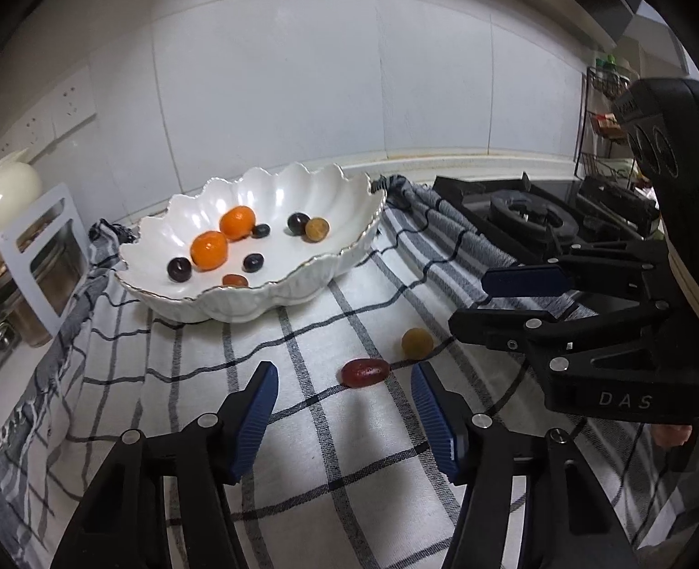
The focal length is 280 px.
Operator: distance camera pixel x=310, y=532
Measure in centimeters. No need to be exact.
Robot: 10 centimeters from the camera.
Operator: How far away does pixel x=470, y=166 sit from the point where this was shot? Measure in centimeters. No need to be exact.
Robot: Close to 50 centimeters.
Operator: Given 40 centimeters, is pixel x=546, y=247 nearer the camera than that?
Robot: Yes
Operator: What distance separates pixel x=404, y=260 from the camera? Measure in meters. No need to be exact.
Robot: Somewhere near 0.29 meters.
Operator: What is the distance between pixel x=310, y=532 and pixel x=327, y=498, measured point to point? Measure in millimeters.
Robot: approx 24 millimeters
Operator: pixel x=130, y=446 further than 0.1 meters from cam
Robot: No
